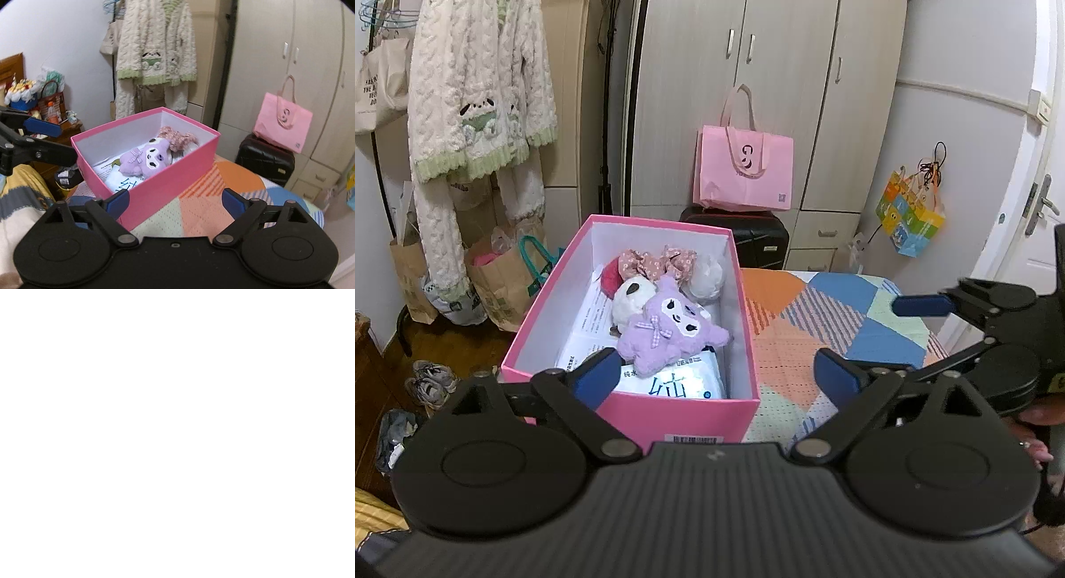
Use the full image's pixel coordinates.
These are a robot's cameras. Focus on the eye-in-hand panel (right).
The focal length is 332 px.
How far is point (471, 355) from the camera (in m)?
1.02
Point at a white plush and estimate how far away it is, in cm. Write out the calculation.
Location: (632, 298)
Edge pixels: (612, 322), (646, 278)
Apparent span = sqrt((646 - 612)**2 + (322 - 278)**2) = 56 px
True span ~ 6.8 cm
Depth = focal length * true span / apparent span = 332 * 6.8 / 56 = 40.3 cm
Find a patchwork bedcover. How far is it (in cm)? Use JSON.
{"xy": [799, 320], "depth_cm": 48.8}
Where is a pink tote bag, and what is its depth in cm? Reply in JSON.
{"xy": [743, 172], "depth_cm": 102.4}
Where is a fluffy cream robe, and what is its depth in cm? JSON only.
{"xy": [479, 112], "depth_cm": 56.6}
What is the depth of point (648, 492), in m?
0.05
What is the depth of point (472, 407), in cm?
6.9
